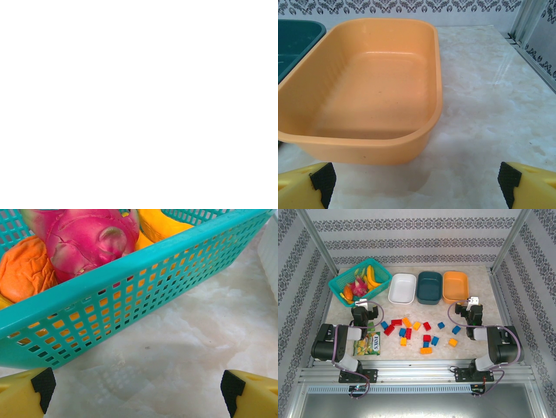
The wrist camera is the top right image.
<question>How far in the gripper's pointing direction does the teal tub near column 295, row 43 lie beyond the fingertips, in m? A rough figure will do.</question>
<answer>approximately 0.25 m</answer>
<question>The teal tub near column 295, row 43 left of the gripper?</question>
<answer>yes</answer>
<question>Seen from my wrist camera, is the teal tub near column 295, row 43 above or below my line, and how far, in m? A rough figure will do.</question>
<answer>up: 0.04 m</answer>
